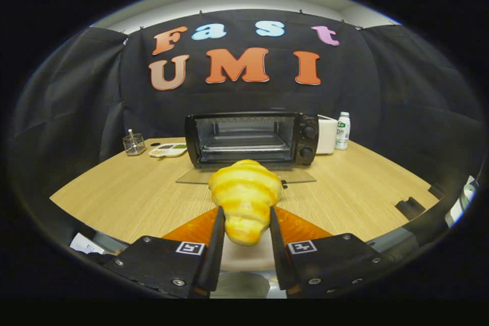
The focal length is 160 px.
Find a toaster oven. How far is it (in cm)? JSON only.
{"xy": [253, 138], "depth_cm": 53.6}
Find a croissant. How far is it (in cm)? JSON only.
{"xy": [245, 200], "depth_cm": 13.5}
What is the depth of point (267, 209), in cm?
13.7
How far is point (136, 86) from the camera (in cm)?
88.6
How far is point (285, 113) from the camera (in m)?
0.383
